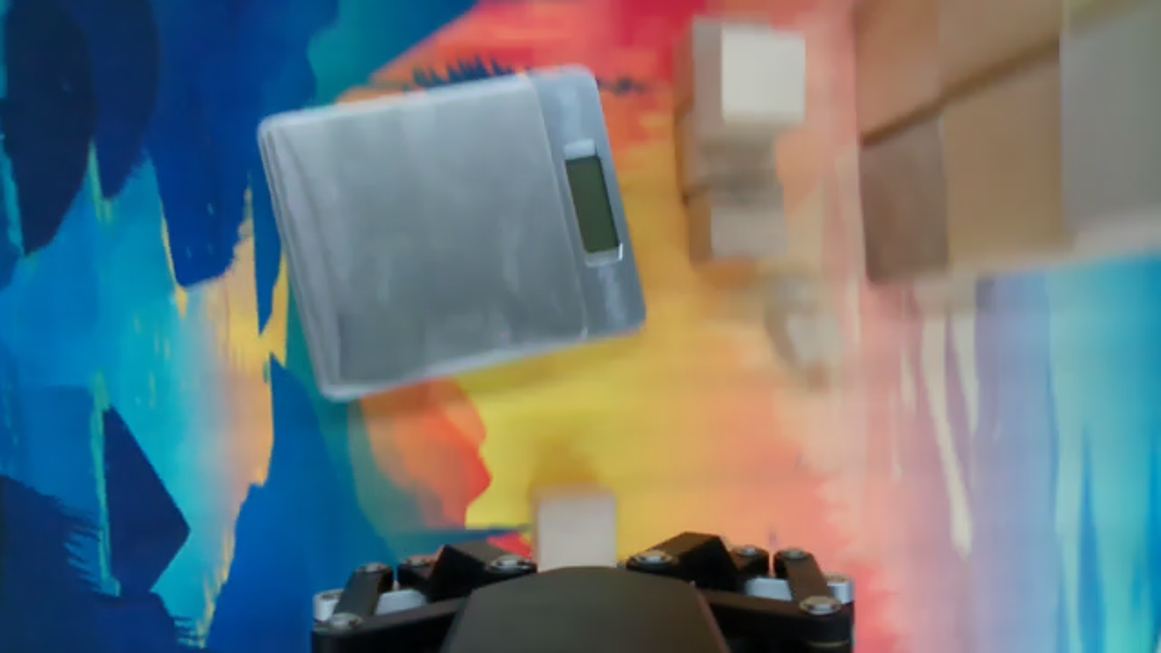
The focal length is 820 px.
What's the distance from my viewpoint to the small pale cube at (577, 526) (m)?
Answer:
roughly 0.296 metres
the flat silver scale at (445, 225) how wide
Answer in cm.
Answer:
roughly 12.6 centimetres
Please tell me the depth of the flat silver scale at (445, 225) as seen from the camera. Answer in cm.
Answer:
roughly 30.6 centimetres
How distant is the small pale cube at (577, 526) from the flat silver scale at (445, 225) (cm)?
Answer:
roughly 12.1 centimetres
